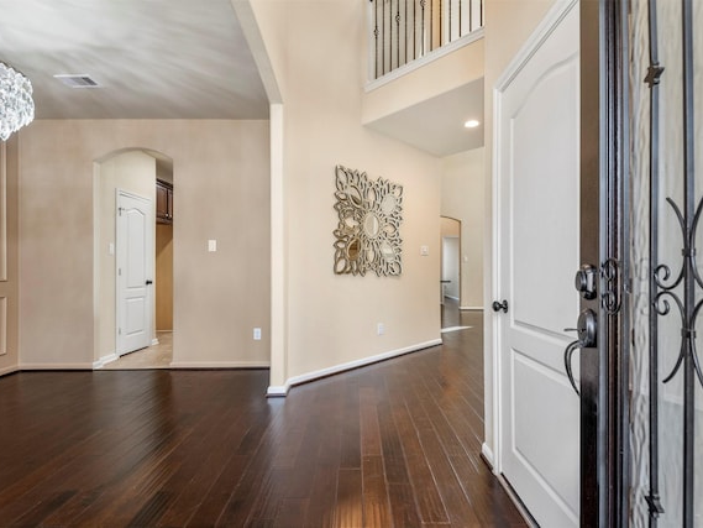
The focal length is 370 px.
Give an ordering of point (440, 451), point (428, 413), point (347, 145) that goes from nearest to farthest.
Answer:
point (440, 451)
point (428, 413)
point (347, 145)

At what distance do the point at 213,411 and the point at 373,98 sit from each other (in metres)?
3.21

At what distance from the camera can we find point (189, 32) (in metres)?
2.47

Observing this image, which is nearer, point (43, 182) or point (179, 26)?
point (179, 26)

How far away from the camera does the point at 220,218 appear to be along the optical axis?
3941mm

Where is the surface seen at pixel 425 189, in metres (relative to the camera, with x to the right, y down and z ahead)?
(0.95, -0.95, 4.75)

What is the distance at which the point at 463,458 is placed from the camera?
6.52 ft

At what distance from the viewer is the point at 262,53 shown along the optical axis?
93.8 inches

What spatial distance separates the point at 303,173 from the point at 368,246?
1.07 metres

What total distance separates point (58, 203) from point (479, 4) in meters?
4.57

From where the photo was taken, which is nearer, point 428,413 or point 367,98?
point 428,413

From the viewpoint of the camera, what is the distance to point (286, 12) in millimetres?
3163

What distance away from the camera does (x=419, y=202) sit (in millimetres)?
4677

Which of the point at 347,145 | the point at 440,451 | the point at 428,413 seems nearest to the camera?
the point at 440,451

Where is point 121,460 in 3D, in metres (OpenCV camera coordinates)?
(-1.23, 1.05, 2.02)

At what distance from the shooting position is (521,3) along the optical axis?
63.1 inches

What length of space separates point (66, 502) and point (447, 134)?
416 cm

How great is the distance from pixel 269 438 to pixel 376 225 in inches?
97.1

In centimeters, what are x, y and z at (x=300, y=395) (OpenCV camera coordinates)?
(-41, 106, 302)

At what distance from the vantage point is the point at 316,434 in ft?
7.53

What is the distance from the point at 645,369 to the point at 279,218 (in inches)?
105

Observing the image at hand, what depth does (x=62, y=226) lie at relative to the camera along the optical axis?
12.9ft

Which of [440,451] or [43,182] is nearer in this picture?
[440,451]
